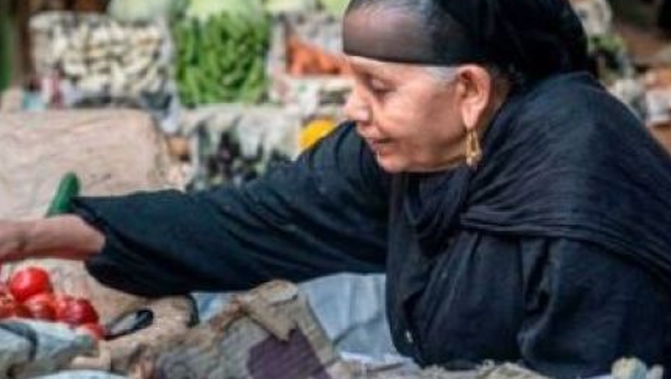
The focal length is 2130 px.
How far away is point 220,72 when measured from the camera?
30.6ft

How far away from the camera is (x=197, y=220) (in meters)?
4.70

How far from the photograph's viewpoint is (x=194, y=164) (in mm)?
8818

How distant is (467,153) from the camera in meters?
4.02

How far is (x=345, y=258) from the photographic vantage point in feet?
15.4

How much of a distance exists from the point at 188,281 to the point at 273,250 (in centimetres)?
20

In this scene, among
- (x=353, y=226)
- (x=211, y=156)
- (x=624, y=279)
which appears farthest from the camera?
(x=211, y=156)

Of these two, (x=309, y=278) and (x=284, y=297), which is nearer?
(x=284, y=297)

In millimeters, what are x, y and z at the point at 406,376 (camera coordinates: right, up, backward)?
(127, -337, -3849)

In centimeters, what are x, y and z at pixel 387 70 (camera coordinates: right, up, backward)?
(10, 22, -392)

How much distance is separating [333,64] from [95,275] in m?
4.42

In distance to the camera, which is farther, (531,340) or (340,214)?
(340,214)

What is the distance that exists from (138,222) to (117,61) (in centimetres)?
484

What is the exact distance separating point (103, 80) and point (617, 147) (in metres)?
5.72

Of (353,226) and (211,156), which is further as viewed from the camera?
(211,156)

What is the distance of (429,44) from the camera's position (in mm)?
3881

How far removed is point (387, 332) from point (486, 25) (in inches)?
43.9

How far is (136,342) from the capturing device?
433cm

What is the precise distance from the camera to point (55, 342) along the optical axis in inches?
137

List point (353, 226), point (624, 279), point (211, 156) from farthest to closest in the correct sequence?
point (211, 156) → point (353, 226) → point (624, 279)

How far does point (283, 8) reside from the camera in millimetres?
9774

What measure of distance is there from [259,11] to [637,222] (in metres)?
5.92

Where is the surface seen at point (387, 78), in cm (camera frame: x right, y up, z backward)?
(10, 20, -393)
